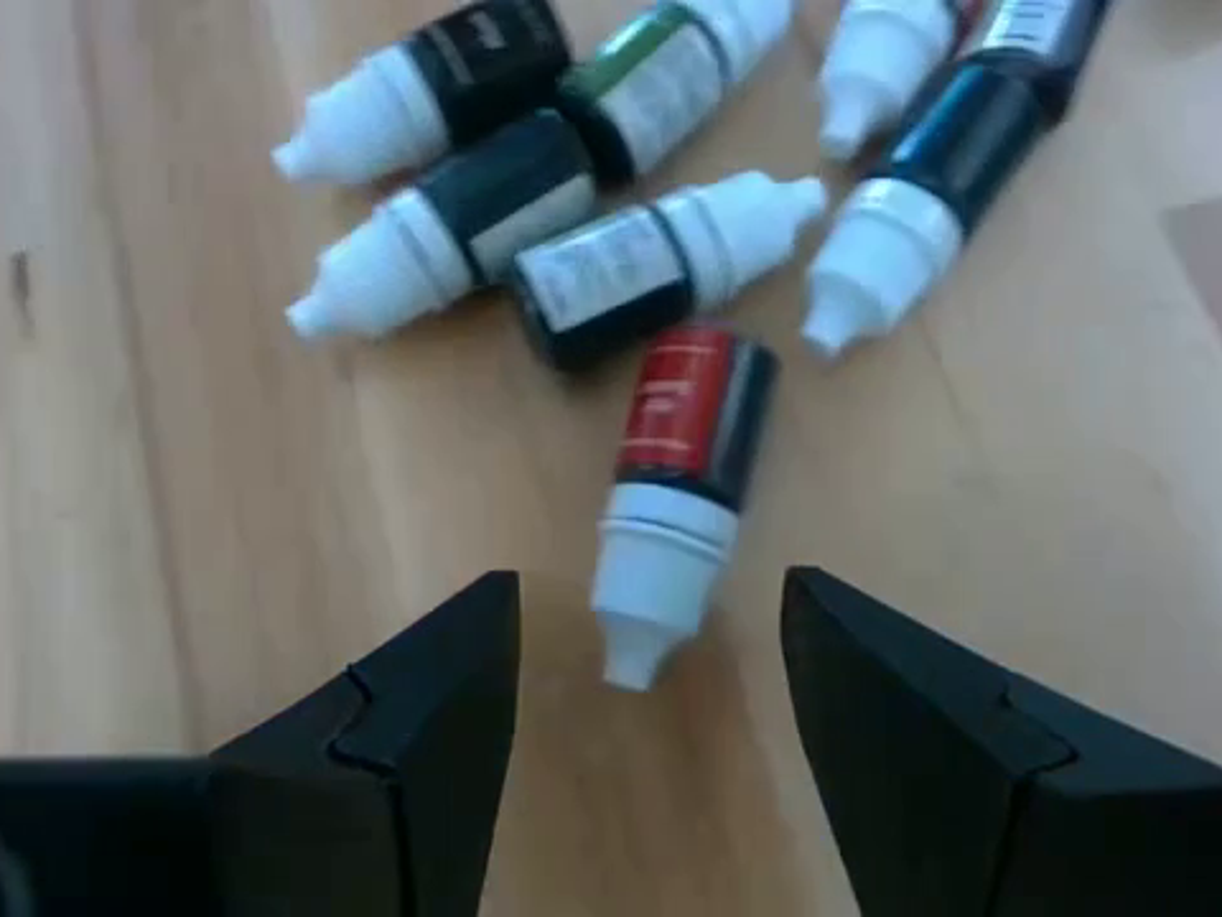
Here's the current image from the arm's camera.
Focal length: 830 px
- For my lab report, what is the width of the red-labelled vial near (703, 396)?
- About 1.6 centimeters
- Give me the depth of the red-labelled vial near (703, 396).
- About 10.7 centimeters
